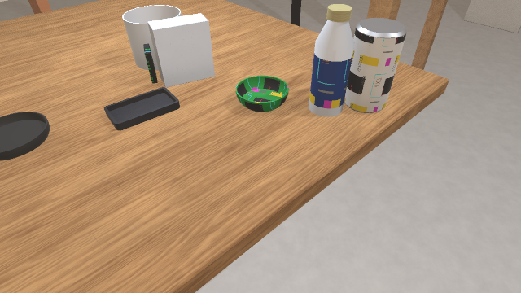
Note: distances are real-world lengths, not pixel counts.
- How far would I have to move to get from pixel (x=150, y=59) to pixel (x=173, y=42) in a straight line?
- 6 centimeters.
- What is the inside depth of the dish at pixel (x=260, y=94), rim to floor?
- 2 centimeters.
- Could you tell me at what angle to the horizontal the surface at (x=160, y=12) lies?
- 90 degrees.
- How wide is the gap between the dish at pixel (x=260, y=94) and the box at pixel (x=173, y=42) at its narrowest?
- 8 centimeters.
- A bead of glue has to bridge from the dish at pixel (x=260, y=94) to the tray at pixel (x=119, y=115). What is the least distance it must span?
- 9 centimeters.
